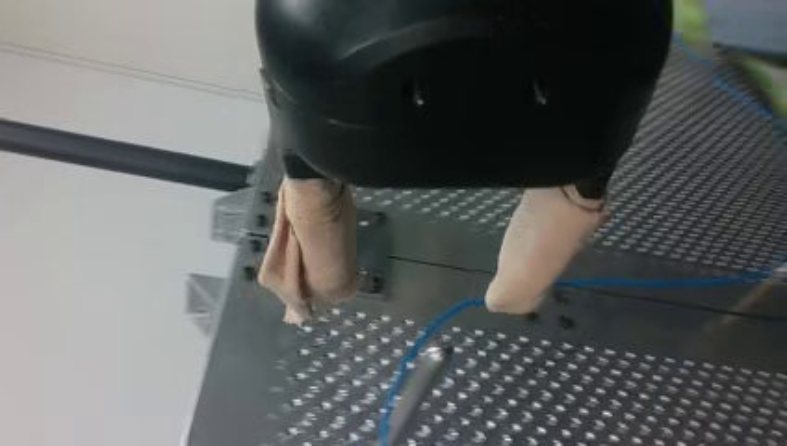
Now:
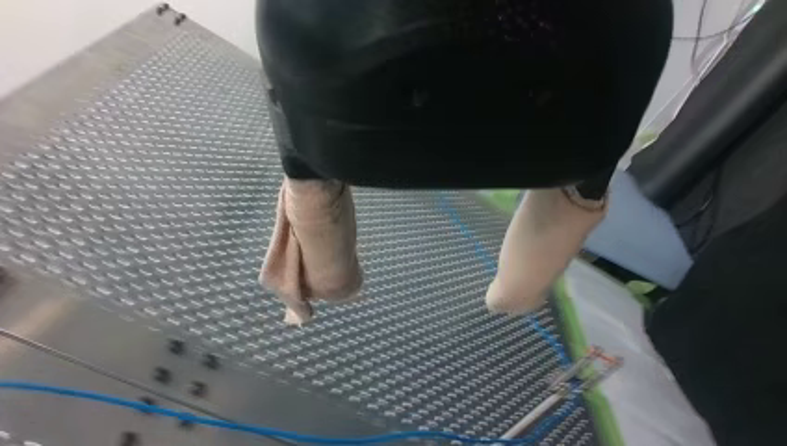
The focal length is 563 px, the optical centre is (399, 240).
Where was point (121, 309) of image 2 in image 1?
[463, 222]
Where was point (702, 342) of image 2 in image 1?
out of view
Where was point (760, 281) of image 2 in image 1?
out of view
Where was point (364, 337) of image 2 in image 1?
[635, 199]
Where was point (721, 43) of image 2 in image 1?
out of view
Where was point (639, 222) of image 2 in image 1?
out of view
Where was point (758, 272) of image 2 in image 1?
out of view
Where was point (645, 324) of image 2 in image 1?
out of view
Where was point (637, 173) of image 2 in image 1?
out of view
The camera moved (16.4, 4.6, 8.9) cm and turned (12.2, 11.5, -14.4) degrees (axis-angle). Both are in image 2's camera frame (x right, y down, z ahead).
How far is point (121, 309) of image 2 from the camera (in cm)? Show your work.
In image 1: (463, 222)
Lens distortion: small
Corrected for the turn = (463, 222) rotated by (-12.2, -11.5, 14.4) degrees = (338, 345)
Parallax in x = 338 − 121 = 217 px
Pixels from centre = 338 − 399 = -61 px
Depth = (focal length × move right − pixels from centre × move ahead) / parallax = (563 × 16.4 − (-61) × 8.9) / 217 = (9233.2 − (-542.9)) / 217 = 9776.1 / 217 = 45.1 cm
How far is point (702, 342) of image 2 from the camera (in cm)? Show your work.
In image 1: out of view, so can't triangulate
Estimated depth ≈ 108.9 cm
